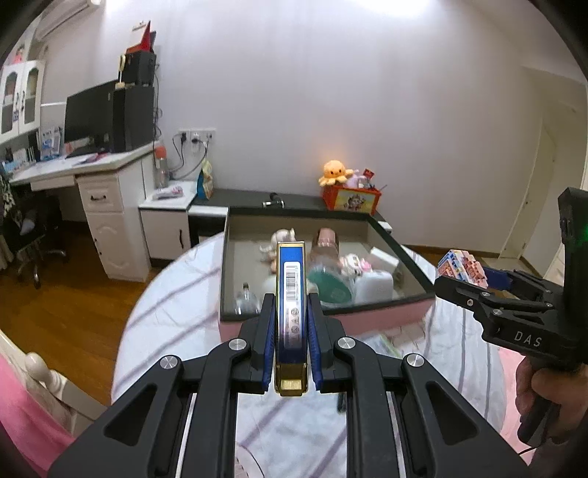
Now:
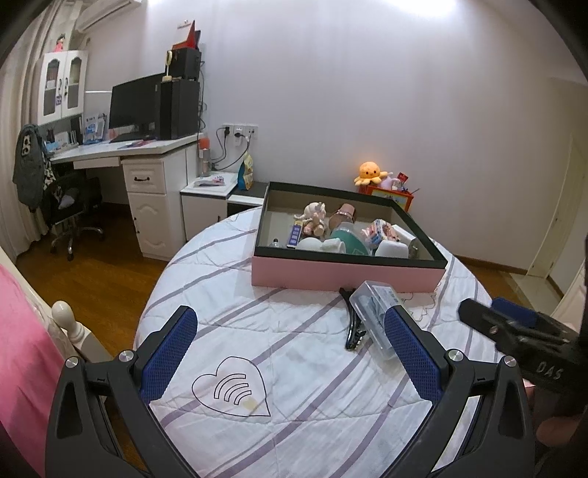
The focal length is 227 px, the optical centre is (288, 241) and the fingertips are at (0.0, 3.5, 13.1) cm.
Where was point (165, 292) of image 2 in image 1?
[128, 365]
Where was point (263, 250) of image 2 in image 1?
[230, 316]
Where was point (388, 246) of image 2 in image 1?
[371, 280]
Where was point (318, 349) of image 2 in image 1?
[309, 418]
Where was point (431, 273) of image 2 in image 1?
[420, 305]
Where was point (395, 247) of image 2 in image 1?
[379, 280]
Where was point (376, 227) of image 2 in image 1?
[354, 261]
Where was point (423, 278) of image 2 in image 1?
[412, 312]
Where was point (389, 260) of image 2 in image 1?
[375, 305]
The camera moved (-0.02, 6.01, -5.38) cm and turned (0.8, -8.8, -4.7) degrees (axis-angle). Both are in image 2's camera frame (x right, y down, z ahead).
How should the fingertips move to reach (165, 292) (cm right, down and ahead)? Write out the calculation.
Same point in image 1: (128, 365)
Lens distortion: too large to triangulate
Estimated depth: about 24.6 cm
Right of the camera: about -15.2 cm
Down from the camera: about 6.2 cm
Offset = (right, down, depth) - fingertips = (-15.2, 6.2, 24.6) - (0.0, 3.5, 13.1) = (-15.2, 2.7, 11.5) cm
Between the fingers? no
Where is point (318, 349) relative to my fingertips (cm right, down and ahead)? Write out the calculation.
Same point in image 1: (309, 418)
Lens distortion: too large to triangulate
Estimated depth: about 21.2 cm
Right of the camera: about 3.1 cm
Down from the camera: about 11.1 cm
Offset = (right, down, depth) - fingertips = (3.1, 11.1, 21.2) - (0.0, 3.5, 13.1) = (3.1, 7.6, 8.1) cm
Between the fingers? no
